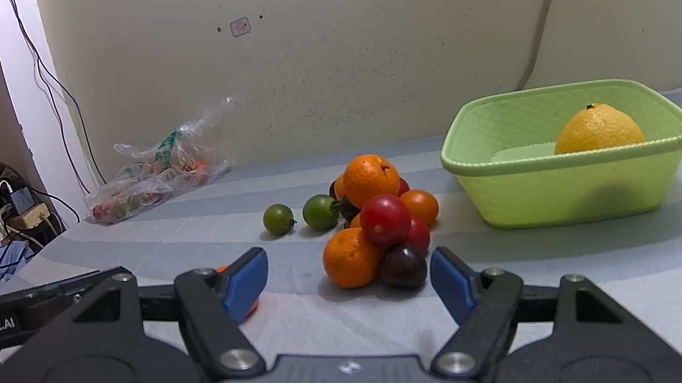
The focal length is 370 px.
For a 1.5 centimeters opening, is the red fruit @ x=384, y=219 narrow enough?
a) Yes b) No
b

